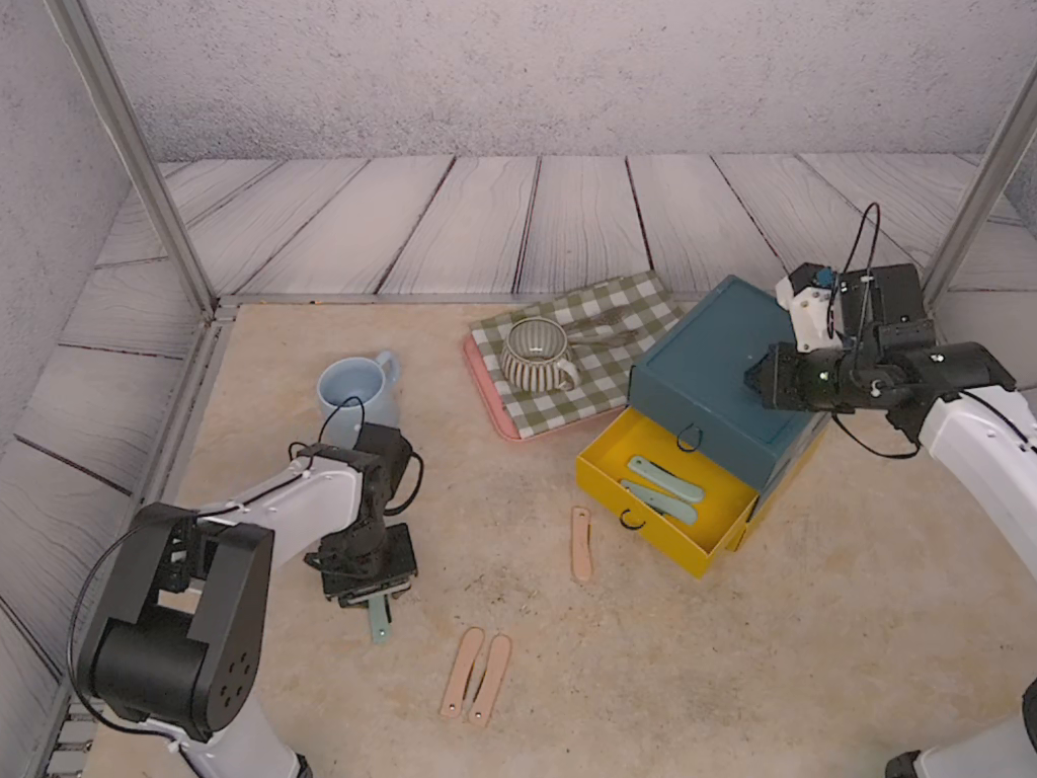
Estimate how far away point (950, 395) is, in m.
0.557
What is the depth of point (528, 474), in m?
1.022
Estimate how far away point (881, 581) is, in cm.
92.7
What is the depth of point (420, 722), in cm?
82.5
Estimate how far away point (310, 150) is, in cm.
107.4
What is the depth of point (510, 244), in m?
1.194
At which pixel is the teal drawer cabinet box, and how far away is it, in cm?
(718, 412), 81.2 cm
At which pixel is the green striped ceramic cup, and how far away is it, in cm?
(535, 360), 106.0 cm
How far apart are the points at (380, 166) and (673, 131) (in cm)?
41.5
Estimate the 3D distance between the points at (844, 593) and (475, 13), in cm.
82.9
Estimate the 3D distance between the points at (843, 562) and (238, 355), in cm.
90.5
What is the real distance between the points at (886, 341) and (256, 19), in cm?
80.1
